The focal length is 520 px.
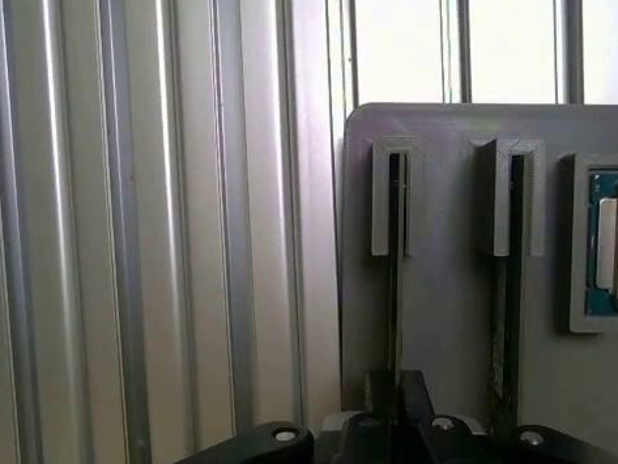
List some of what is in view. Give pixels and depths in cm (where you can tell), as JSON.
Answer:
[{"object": "grey holder", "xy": [450, 316], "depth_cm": 17.3}, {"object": "ram", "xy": [393, 276]}]

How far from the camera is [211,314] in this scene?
187 millimetres

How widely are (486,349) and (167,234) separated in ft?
0.39

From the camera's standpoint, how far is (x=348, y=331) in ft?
0.59

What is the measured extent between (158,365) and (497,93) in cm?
15.5

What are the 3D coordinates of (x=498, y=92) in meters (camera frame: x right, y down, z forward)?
(0.066, -0.049, 0.176)

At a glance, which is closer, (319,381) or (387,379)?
(387,379)

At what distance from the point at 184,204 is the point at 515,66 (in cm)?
12.7

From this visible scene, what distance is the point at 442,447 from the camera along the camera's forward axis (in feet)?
0.32

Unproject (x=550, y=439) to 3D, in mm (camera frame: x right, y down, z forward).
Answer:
(48, 41, 98)

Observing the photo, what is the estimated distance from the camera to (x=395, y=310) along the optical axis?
168 mm

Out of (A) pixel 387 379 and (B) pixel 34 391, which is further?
(B) pixel 34 391

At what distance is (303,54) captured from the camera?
0.18 m

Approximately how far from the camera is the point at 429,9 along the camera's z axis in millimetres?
178

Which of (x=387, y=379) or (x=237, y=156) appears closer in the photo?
(x=387, y=379)

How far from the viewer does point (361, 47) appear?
0.18 m

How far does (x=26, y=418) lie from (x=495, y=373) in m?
0.17

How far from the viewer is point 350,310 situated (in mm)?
179
